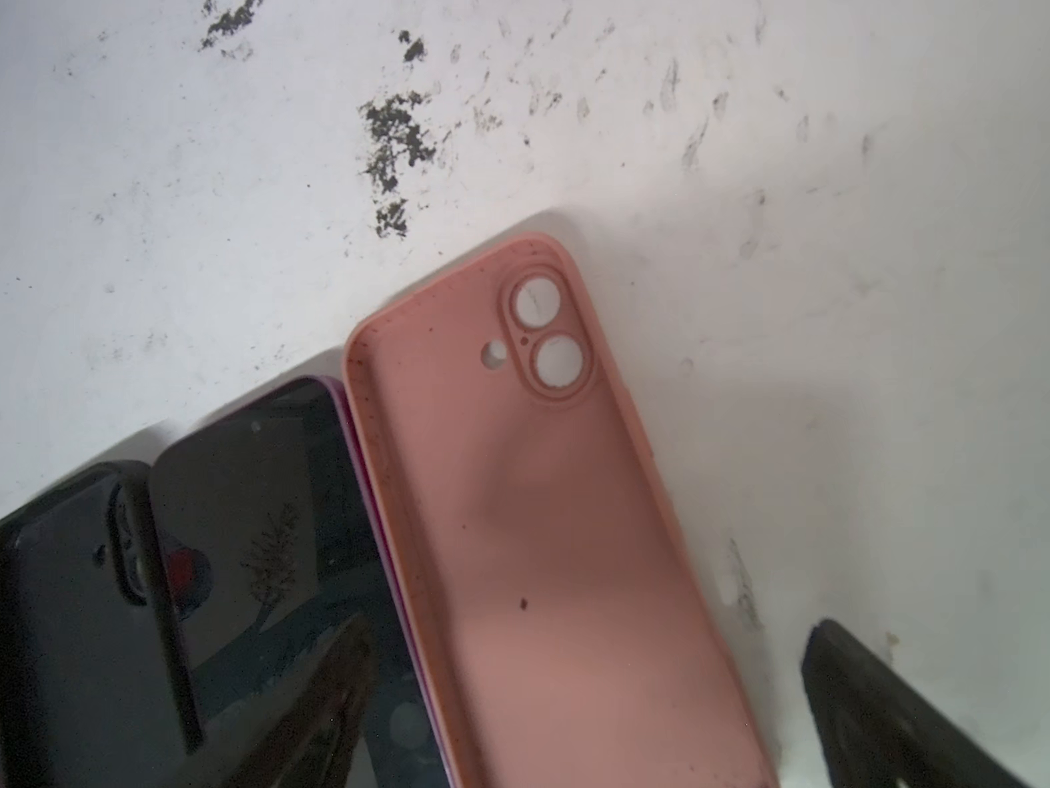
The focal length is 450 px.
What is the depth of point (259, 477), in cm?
13.9
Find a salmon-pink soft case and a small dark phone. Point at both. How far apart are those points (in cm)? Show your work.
Salmon-pink soft case: pixel (586, 689), depth ~ 11.7 cm
Small dark phone: pixel (101, 728), depth ~ 14.0 cm
Offset across the image ~ 15.4 cm
Depth offset = 14.0 - 11.7 = 2.3 cm
Straight-line distance = sqrt(offset across the image**2 + depth offset**2) = sqrt(15.4**2 + 2.3**2) = 15.6 cm
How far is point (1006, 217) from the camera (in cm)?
11.0
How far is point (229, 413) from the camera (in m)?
0.14
